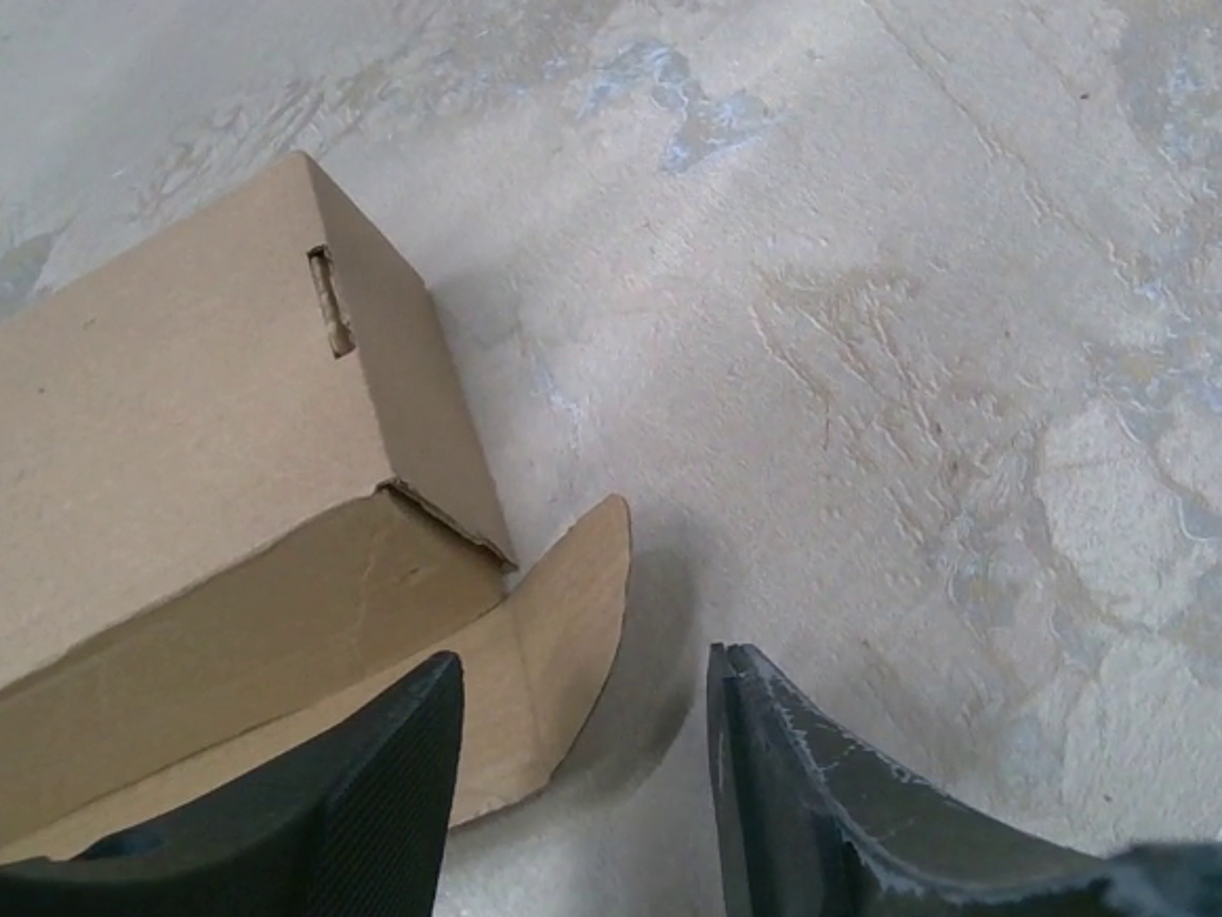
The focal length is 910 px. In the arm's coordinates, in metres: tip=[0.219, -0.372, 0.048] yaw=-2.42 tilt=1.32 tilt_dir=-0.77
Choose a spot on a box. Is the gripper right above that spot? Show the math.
Box: at (144, 526)
Where the gripper would land: (660, 712)
Offset right in the image ≈ -0.083 m
Offset up in the image ≈ 0.027 m
Image right, in the arm's axes = (cos(yaw), sin(yaw)) = (cos(-2.42), sin(-2.42)) = (-0.751, -0.661)
Image up, in the arm's axes = (-sin(yaw), cos(yaw)) = (0.661, -0.751)
Move = offset right × image right + offset up × image up = -0.083 × (-0.751, -0.661) + 0.027 × (0.661, -0.751) = (0.080, 0.035) m
New position = tip + move = (0.219, -0.372) + (0.080, 0.035) = (0.299, -0.337) m
Length of the move = √(0.080² + 0.035²) = 0.087 m
Lined up (within 0.02 m)? 0.087 ≥ 0.02, so no
